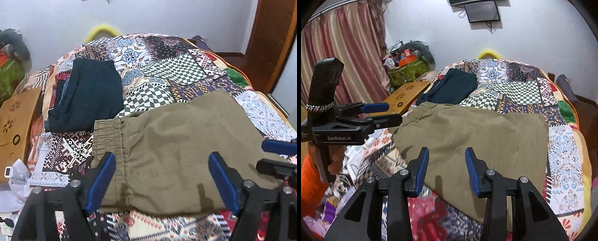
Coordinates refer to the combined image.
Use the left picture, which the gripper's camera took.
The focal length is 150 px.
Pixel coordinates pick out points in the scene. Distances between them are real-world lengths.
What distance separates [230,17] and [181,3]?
83.0 cm

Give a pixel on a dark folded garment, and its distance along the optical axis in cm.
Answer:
(89, 95), 45.1 cm

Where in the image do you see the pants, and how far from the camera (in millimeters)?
[175, 152], 215 millimeters

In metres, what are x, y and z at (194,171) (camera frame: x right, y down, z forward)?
(0.062, 0.071, 0.186)

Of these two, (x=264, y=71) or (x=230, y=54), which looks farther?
(x=230, y=54)

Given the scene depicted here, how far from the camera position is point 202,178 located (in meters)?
0.180

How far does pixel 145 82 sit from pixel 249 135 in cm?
33.4

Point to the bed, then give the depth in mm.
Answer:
(185, 67), 607 mm

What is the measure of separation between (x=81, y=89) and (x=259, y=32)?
242.0 centimetres

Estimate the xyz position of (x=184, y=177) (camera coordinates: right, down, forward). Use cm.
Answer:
(4.8, 7.8, 18.3)

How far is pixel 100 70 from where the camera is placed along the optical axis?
0.535m

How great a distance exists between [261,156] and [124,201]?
280mm

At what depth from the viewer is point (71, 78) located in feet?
1.572

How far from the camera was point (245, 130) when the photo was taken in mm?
317

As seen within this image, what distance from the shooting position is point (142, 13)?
4.069ft

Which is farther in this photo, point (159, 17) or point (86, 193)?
point (159, 17)

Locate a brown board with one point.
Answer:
(9,129)

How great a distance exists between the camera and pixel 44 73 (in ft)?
2.521

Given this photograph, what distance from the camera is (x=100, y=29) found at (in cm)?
122.3

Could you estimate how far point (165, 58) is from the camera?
67.0 centimetres

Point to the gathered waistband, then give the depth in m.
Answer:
[106, 138], 0.238 m

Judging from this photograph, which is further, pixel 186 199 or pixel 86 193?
pixel 186 199
